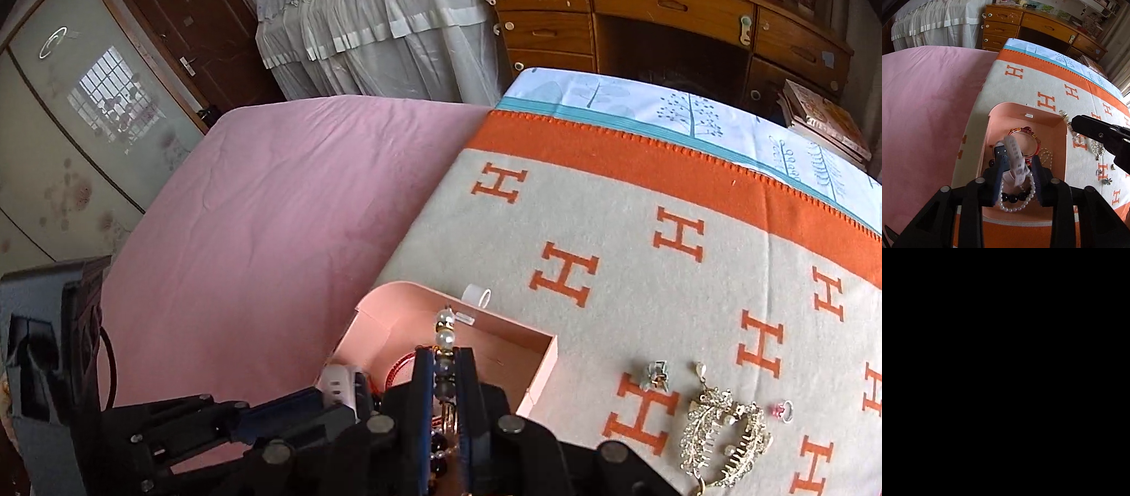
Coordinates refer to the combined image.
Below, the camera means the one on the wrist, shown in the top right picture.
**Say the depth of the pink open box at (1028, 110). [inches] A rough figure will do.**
8 in

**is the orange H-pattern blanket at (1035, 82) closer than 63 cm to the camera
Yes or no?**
Yes

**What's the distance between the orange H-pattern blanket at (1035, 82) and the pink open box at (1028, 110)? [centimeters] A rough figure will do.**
13 cm

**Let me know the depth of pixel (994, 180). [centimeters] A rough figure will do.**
8 cm

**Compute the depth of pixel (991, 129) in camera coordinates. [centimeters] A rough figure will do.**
21 cm

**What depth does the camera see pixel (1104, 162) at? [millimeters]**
212 mm

